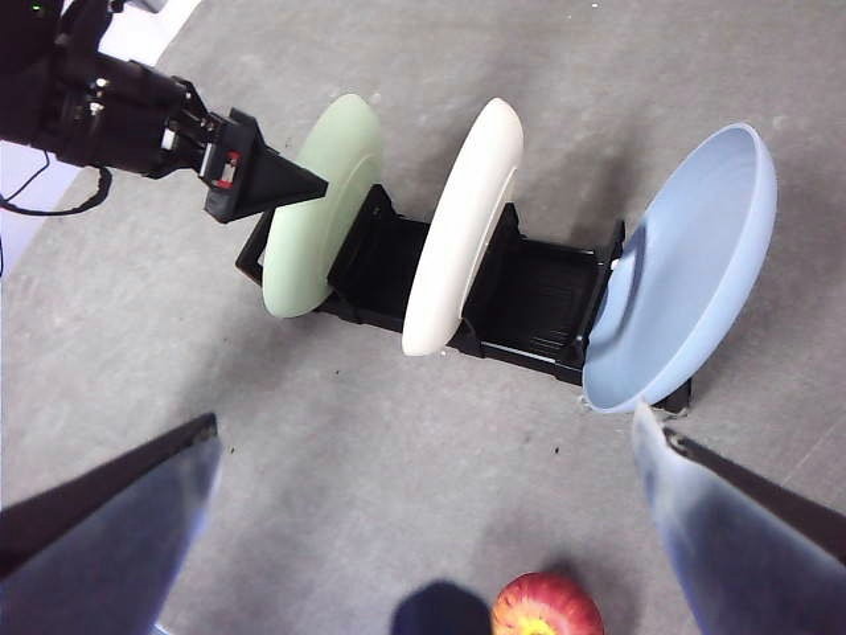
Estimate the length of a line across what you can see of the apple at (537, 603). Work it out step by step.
Physical size ≈ 6.2 cm
Edge pixels: (493, 603), (595, 603)
Apparent size = 595 - 493 = 102 px
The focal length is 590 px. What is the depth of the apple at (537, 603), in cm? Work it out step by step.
Distance from the camera = focal length · physical size / apparent size = 590 · 6.2 / 102 = 35.9 cm
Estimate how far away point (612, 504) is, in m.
0.429
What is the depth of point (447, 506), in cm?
46.8
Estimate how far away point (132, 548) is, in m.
0.094
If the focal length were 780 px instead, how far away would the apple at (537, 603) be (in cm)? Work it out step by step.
Distance from the camera = focal length · physical size / apparent size = 780 · 6.2 / 102 = 47.4 cm
